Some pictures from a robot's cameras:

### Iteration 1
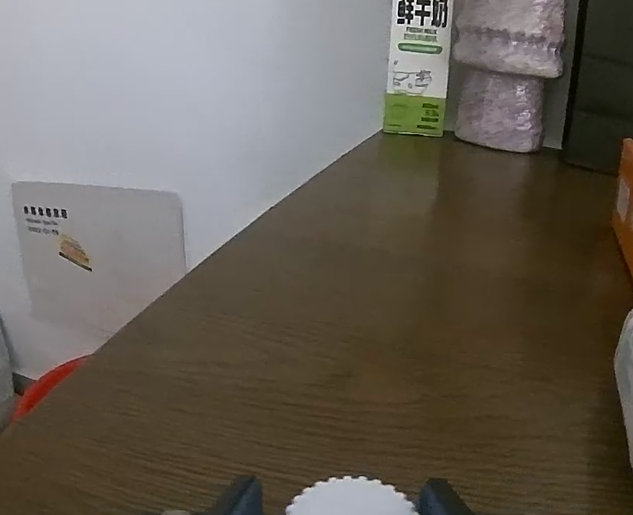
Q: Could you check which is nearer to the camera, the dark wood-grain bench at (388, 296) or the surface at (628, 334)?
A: surface at (628, 334)
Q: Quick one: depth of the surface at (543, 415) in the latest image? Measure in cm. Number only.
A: 21.1
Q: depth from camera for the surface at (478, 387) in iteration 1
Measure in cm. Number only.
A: 22.8

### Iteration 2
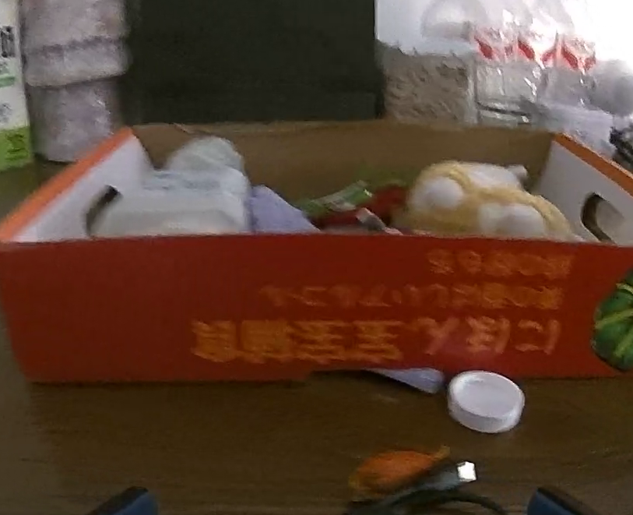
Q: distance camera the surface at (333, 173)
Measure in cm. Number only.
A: 44.0
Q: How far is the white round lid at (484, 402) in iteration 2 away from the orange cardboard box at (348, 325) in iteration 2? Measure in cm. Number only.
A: 6.4
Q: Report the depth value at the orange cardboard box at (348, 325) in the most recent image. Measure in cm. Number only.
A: 23.4
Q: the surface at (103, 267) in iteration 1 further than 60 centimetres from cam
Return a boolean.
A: True
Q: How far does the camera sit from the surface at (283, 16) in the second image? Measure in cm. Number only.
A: 59.3
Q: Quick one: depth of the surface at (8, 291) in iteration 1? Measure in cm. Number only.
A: 122.1
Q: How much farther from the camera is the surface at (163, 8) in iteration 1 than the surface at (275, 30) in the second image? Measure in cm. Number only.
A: 25.9
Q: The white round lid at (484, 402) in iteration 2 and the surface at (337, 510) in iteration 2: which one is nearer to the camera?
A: surface at (337, 510) in iteration 2
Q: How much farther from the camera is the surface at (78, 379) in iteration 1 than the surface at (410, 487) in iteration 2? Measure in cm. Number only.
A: 4.5
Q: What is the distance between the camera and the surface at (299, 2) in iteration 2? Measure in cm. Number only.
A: 58.7
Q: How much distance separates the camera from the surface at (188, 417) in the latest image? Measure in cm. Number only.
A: 23.0
